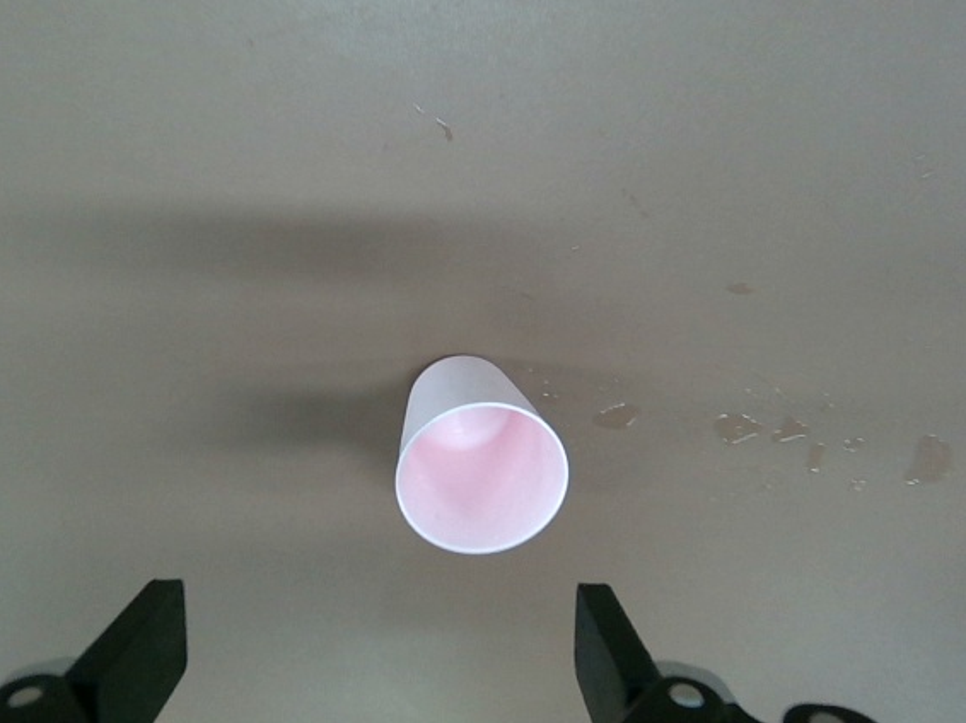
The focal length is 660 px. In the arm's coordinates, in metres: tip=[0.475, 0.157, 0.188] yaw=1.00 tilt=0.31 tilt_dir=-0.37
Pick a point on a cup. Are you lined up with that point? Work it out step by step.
Cup: at (512, 493)
Spot straight below the gripper: (379, 323)
Gap right in the image ≈ 0.062 m
Gap up in the image ≈ -0.071 m
Image right, in the arm's axes = (cos(yaw), sin(yaw)) = (cos(1.00), sin(1.00)) = (0.540, 0.841)
Image up, in the arm's axes = (-sin(yaw), cos(yaw)) = (-0.841, 0.540)
Move = gap right · image right + gap up · image up = 0.062 · (0.540, 0.841) + (-0.071) · (-0.841, 0.540) = (0.093, 0.014) m
New position = tip + move = (0.475, 0.157) + (0.093, 0.014) = (0.568, 0.171) m
Length of the move = √(0.093² + 0.014²) = 0.094 m
Lined up (within 0.02 m)? 0.094 ≥ 0.02, so no
